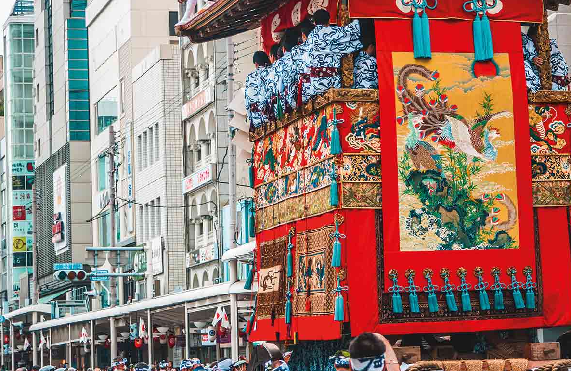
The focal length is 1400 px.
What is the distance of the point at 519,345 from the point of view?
16171mm

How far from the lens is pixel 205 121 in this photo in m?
61.8

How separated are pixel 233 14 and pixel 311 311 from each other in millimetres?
4369

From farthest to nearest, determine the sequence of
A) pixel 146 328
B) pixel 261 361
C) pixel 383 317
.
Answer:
pixel 146 328
pixel 261 361
pixel 383 317

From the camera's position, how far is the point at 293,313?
56.6ft

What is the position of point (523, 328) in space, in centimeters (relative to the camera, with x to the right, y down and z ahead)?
(277, 167, 1625)

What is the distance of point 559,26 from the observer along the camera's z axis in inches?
1547

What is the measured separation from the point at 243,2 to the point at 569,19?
903 inches

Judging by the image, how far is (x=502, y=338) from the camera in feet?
53.7

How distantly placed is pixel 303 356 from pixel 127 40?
6370 centimetres

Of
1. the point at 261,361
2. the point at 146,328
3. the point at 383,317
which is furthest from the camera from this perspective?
the point at 146,328

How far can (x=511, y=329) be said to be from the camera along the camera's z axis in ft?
53.7

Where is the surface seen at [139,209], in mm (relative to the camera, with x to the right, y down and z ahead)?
(-7624, 1233, 73846)

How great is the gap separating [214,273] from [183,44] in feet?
36.9

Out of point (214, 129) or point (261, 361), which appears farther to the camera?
point (214, 129)

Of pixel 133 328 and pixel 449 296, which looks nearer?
pixel 449 296

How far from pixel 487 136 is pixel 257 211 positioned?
416 centimetres

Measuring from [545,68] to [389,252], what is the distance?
3086 mm

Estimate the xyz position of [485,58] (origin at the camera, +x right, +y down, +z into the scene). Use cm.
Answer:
(231, -147, 1613)

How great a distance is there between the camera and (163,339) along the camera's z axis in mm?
57076

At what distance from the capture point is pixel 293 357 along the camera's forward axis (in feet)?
59.5

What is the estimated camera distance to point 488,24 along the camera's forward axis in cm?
1619

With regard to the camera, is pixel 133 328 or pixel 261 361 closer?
pixel 261 361
